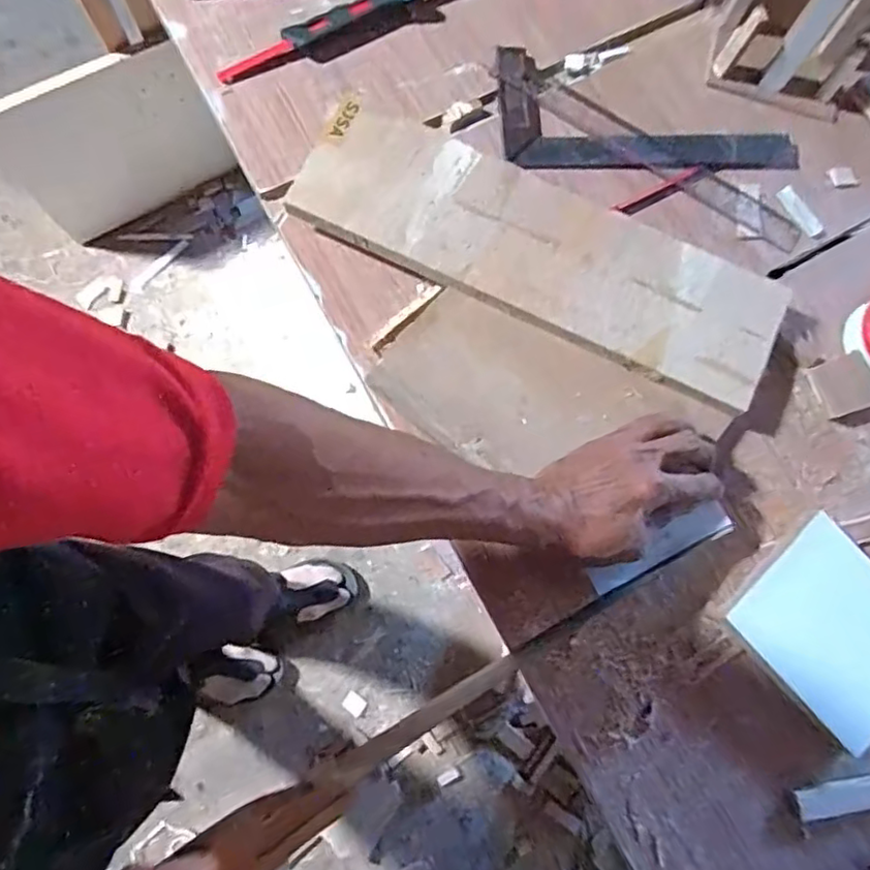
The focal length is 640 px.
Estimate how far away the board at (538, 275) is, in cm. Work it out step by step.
Opposite edges: (311, 150), (768, 355)
Actual size ≈ 38.6 cm
Apparent size = √((768 − 311)² + (355 − 150)²) = 501 px
Depth = focal length × actual size / apparent size = 640 × 38.6 / 501 = 49.3 cm
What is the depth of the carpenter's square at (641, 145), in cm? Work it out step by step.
Opposite edges: (494, 69), (797, 168)
Actual size ≈ 27.7 cm
Apparent size = √((797 − 494)² + (168 − 69)²) = 319 px
Depth = focal length × actual size / apparent size = 640 × 27.7 / 319 = 55.6 cm
